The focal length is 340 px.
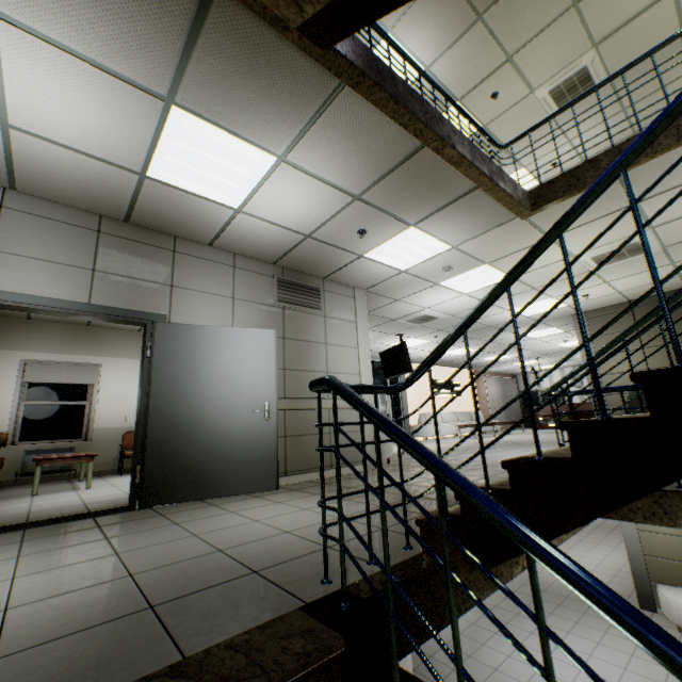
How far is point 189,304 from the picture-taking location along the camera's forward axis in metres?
4.45

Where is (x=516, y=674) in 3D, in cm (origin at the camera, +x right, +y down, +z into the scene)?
(298, 566, 579)

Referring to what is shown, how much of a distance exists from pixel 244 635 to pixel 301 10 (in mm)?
3113

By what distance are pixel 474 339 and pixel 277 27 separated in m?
10.6

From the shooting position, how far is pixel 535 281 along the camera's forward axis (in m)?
6.75

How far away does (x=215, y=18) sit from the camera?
2.17 m

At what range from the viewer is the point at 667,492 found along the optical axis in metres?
3.07

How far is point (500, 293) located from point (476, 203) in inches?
111

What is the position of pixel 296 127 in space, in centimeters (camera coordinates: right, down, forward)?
(-39, -187, 298)

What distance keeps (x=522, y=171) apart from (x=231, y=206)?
8.07m

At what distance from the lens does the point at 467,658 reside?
6.25 metres

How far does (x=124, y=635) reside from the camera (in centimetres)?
132

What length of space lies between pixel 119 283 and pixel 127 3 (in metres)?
2.69

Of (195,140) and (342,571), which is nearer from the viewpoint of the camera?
(342,571)

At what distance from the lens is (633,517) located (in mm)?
3227

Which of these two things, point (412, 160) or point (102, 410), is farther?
point (102, 410)

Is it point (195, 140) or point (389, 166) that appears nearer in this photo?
point (195, 140)

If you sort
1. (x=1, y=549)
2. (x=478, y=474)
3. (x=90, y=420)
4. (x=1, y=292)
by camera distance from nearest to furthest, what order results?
(x=1, y=549)
(x=1, y=292)
(x=478, y=474)
(x=90, y=420)

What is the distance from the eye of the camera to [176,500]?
3.69 metres

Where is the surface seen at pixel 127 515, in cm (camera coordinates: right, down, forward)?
(-212, 173, 338)

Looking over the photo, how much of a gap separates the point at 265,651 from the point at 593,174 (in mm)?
4995

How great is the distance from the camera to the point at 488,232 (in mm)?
4863

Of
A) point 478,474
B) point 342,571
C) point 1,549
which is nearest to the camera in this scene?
point 342,571
